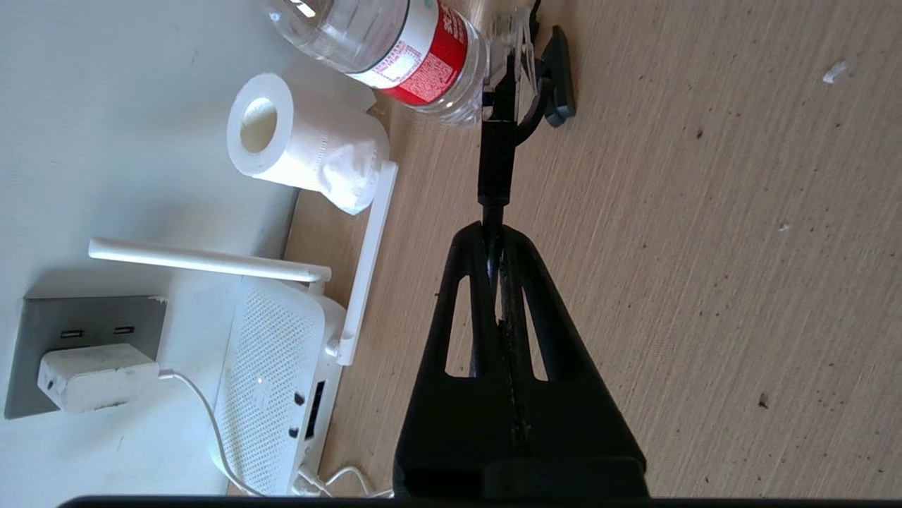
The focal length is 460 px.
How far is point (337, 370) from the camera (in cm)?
41.7
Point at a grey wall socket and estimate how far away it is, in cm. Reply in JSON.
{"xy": [41, 332], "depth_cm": 33.1}
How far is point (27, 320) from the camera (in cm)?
32.2
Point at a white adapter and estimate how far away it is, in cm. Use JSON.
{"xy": [91, 375], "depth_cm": 32.7}
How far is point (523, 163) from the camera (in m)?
0.33
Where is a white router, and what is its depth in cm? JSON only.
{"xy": [271, 374], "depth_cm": 43.5}
